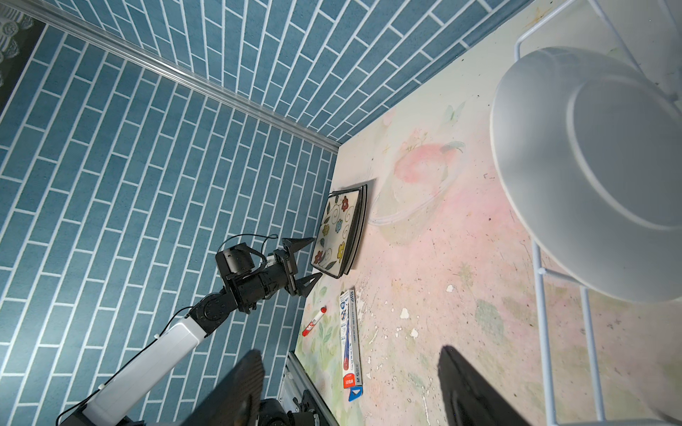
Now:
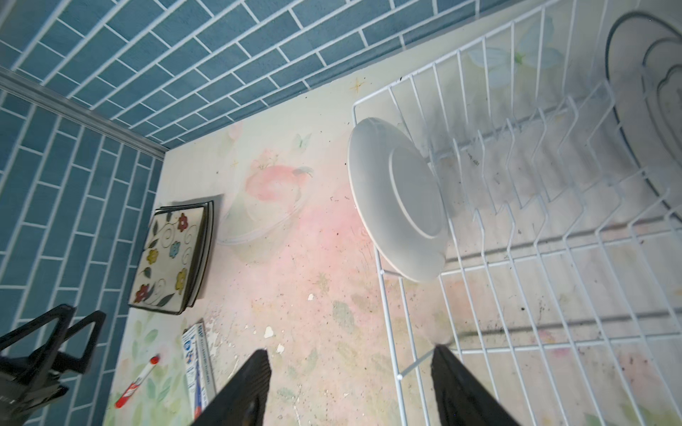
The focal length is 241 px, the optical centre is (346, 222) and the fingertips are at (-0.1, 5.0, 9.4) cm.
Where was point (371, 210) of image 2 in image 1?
[530, 190]
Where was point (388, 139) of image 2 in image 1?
[579, 74]
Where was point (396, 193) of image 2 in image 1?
[580, 160]
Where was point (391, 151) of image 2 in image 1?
[574, 90]
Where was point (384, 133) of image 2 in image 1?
[574, 67]
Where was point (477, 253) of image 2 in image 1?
out of view
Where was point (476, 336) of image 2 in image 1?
out of view
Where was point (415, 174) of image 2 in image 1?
[631, 124]
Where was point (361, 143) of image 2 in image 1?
[518, 88]
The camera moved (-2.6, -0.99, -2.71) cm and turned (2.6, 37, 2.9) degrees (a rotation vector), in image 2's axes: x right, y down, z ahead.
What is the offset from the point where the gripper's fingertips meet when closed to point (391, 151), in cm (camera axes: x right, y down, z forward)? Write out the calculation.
Match in image 1: (574, 90)
Lens distortion: small
Without the rotation = (574, 90) rotated by (-2.6, -37, -2.9) degrees = (367, 131)
Parallax in x = 367 - 391 = -24 px
Pixels from centre = 367 - 346 = 21 px
Depth = (focal length · move right - pixels from centre · move ahead) / parallax = (241 · (-2.6) - 21 · (-2.71)) / (-24) = (-626.6 - (-56.91)) / (-24) = -569.69 / (-24) = 23.7 cm
Right of the camera ≈ 4.4 cm
Down from the camera ≈ -6.6 cm
From the fingertips = (right, down, depth) - fingertips = (4.4, -6.6, 23.7) - (-0.1, 5.0, 9.4) = (4.5, -11.6, 14.3) cm
Between the fingers? no
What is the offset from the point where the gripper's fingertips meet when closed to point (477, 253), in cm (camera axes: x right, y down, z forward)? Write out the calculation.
Match in image 1: out of view, so can't triangulate
Depth ≈ 30.5 cm
Right of the camera ≈ 16.5 cm
Down from the camera ≈ 3.6 cm
From the fingertips = (right, down, depth) - fingertips = (16.5, 3.6, 30.5) - (-0.1, 5.0, 9.4) = (16.6, -1.4, 21.1) cm
Between the fingers? no
